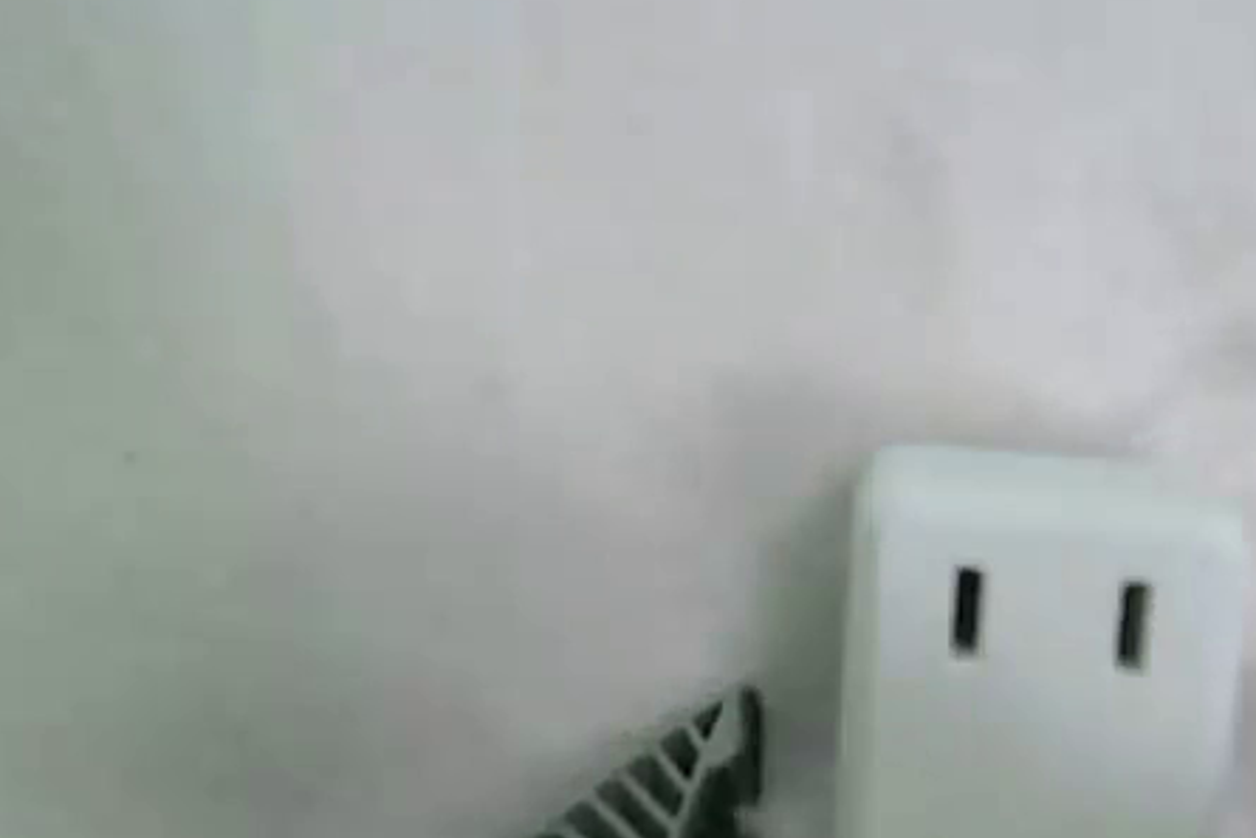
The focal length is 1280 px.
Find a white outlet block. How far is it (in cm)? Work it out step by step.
Location: (1040, 766)
Edge pixels: (838, 752), (1223, 778)
Size in the image = √((1223 - 838)² + (778 - 752)²) = 386 px
True size ≈ 3.4 cm
Depth = focal length · true size / size in the image = 1280 · 3.4 / 386 = 11.3 cm
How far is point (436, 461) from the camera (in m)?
0.128
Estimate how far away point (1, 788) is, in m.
0.142
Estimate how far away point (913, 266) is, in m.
0.121
